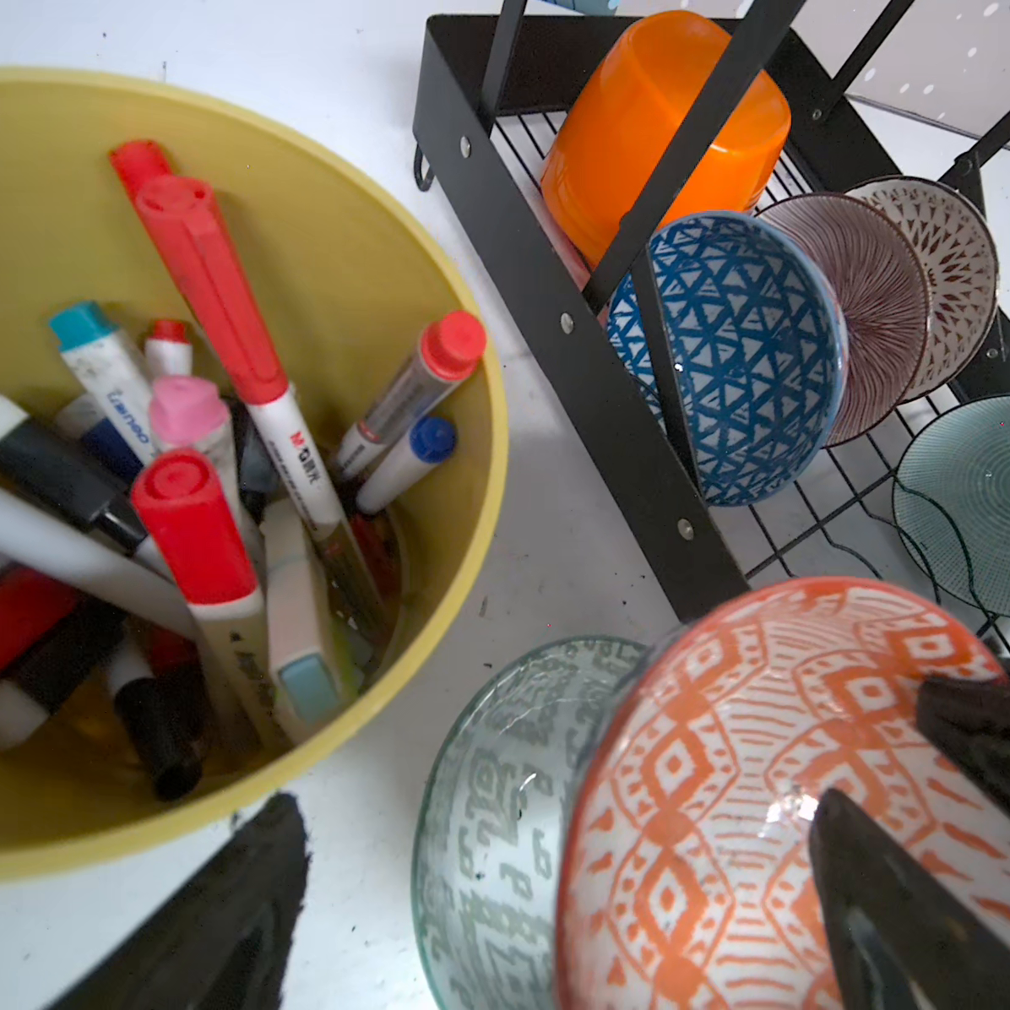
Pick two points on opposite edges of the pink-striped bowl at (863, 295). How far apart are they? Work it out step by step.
True span ~ 9.5 cm
Edge pixels: (825, 193), (892, 405)
Apparent span = sqrt((892 - 825)**2 + (405 - 193)**2) = 222 px
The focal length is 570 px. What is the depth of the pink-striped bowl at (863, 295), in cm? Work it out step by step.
Distance = focal length * true span / apparent span = 570 * 9.5 / 222 = 24.4 cm
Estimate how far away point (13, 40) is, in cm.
26.6
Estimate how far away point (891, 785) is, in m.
0.146
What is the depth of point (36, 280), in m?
0.121
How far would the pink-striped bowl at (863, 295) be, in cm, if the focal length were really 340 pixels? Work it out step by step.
Distance = focal length * true span / apparent span = 340 * 9.5 / 222 = 14.5 cm
